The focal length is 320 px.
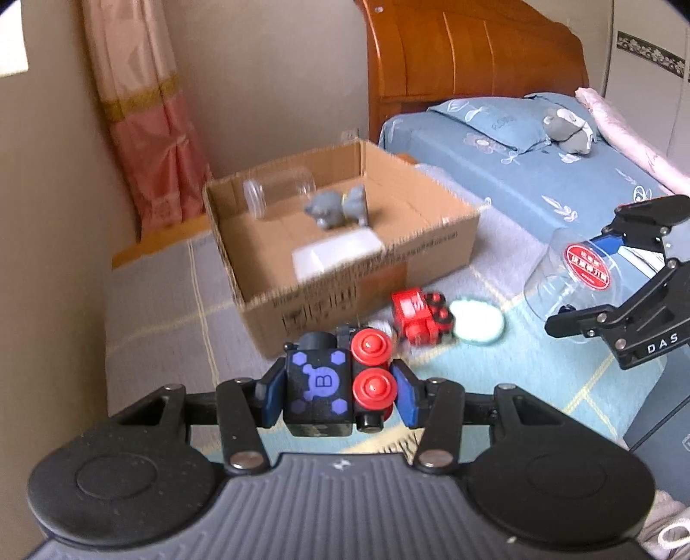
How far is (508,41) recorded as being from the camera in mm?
1031

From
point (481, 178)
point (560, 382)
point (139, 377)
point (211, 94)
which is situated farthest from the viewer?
point (211, 94)

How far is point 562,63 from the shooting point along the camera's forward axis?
3.887 ft

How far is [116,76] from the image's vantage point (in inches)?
19.11

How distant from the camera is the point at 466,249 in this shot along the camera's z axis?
0.327 metres

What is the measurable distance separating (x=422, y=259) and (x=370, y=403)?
20.2cm

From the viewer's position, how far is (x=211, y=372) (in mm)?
277

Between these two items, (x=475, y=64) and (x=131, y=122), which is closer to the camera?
(x=131, y=122)

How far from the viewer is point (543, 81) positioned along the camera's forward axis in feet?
3.947

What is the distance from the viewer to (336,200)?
0.363 m

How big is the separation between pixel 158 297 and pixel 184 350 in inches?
3.78

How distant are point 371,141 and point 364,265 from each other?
1.133 m

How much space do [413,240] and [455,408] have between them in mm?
208

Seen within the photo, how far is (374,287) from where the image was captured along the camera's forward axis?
289 mm

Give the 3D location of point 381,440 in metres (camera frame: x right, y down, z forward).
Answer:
(0.032, 0.119, 0.232)

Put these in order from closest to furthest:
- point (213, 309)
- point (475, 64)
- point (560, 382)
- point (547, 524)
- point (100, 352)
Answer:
point (547, 524), point (560, 382), point (213, 309), point (100, 352), point (475, 64)

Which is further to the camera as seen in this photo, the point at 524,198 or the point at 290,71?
the point at 290,71

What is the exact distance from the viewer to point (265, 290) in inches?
12.69

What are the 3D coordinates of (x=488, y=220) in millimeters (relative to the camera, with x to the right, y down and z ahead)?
(209, -97, 418)

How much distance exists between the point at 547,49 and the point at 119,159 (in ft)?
6.687

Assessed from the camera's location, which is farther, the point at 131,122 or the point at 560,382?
the point at 131,122

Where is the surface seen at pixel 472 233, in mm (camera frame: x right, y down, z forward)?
(136, -58, 312)

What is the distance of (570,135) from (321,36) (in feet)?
3.211
